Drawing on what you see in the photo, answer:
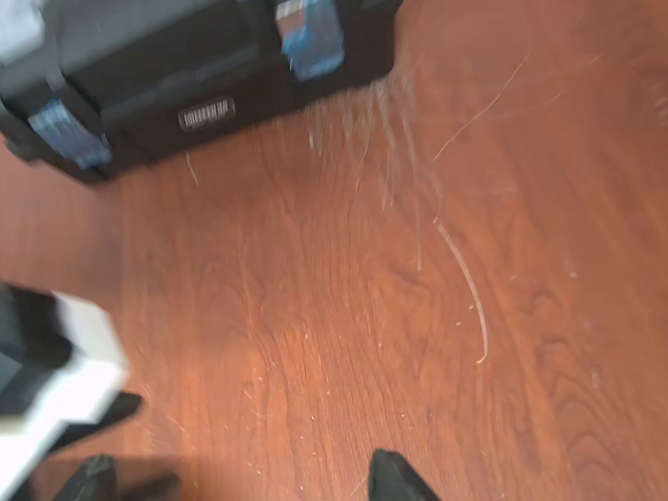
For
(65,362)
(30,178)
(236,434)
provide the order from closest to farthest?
(65,362), (236,434), (30,178)

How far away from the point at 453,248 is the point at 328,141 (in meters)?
0.158

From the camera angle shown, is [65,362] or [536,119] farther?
[536,119]

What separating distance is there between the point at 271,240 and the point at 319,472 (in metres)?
0.197

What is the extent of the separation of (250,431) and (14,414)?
259mm

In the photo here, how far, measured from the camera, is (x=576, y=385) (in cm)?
34.4

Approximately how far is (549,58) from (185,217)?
0.380 metres

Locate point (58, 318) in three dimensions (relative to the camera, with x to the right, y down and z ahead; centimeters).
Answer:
(-10.0, 2.3, 13.7)

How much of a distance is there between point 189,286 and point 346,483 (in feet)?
0.728

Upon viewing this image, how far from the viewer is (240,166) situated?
0.450 metres

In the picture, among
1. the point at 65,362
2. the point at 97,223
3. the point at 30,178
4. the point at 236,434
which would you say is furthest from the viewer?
the point at 30,178

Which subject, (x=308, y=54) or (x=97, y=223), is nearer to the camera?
(x=308, y=54)

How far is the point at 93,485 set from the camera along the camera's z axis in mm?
77

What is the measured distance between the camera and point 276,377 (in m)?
0.375

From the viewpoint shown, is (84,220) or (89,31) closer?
(89,31)

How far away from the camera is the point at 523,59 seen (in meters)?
0.432

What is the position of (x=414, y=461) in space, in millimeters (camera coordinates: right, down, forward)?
(57, 150, 341)

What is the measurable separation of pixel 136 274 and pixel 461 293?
0.325 m

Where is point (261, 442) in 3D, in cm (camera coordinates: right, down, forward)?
(-6.5, 15.5, 36.0)

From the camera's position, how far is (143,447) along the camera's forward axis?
37.3cm

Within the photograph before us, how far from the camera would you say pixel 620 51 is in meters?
0.420

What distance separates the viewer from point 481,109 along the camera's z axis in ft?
1.387

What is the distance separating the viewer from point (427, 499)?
0.283 ft
